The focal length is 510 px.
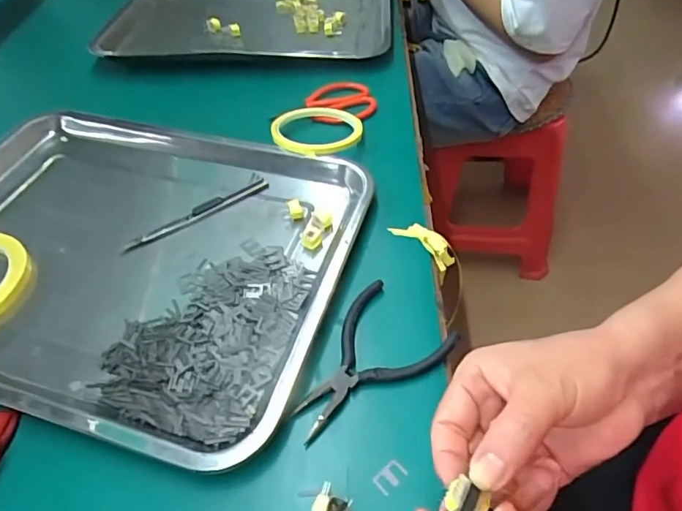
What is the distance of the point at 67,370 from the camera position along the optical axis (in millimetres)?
366

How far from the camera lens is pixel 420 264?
421 millimetres

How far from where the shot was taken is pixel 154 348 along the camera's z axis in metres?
0.371

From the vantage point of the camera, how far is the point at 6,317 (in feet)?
1.313

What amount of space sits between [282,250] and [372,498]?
20.0 centimetres

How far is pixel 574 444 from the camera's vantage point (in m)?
0.279

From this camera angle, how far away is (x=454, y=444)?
10.54 inches

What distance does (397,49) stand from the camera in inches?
25.20

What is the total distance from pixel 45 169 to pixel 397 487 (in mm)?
452

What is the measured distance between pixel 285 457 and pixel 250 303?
11.6 cm

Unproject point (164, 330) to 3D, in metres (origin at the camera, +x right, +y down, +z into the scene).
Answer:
(-0.131, 0.055, 0.383)

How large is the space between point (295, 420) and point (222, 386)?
0.056m

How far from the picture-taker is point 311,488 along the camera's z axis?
308mm

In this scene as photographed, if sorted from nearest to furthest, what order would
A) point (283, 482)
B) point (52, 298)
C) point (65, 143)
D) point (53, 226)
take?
point (283, 482) < point (52, 298) < point (53, 226) < point (65, 143)

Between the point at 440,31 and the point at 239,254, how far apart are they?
27.54 inches

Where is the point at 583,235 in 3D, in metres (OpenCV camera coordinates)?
(0.728, -0.060, 1.534)

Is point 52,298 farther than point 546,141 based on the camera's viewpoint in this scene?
No

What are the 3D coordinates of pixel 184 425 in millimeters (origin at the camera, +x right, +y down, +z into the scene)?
(-99, 107, 331)

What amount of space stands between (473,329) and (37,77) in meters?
1.175

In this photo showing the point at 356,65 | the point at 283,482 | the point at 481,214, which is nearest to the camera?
the point at 283,482

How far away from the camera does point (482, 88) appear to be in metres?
0.886

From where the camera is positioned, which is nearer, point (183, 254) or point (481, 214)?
point (183, 254)

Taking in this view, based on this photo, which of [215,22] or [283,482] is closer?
[283,482]
